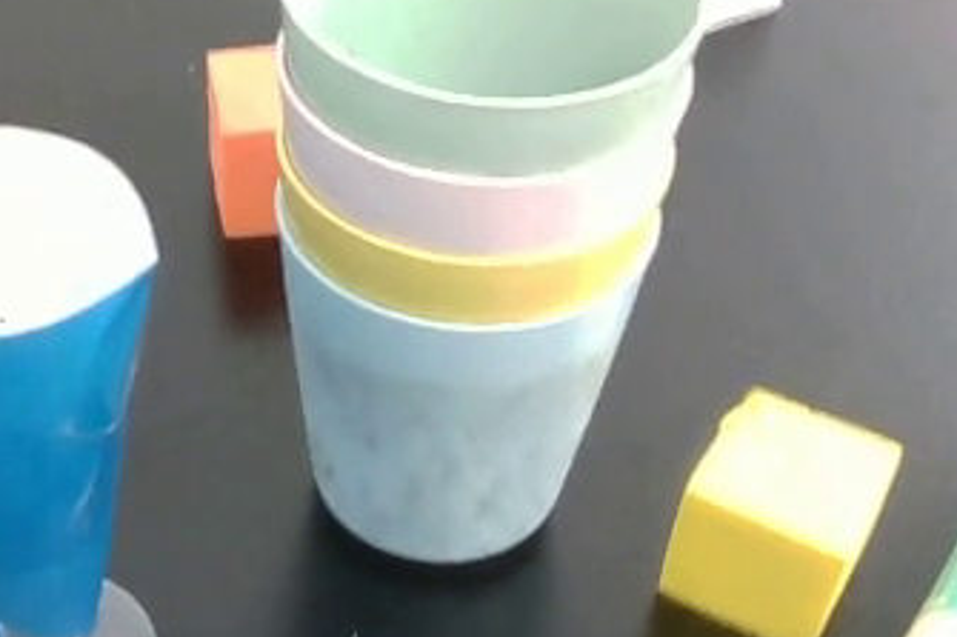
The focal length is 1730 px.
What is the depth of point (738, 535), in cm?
37.0
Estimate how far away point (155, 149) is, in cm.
51.1
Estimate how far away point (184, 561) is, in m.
0.401
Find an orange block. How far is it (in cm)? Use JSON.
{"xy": [244, 72], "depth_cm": 46.9}
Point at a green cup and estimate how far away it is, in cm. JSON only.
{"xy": [489, 21], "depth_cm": 35.0}
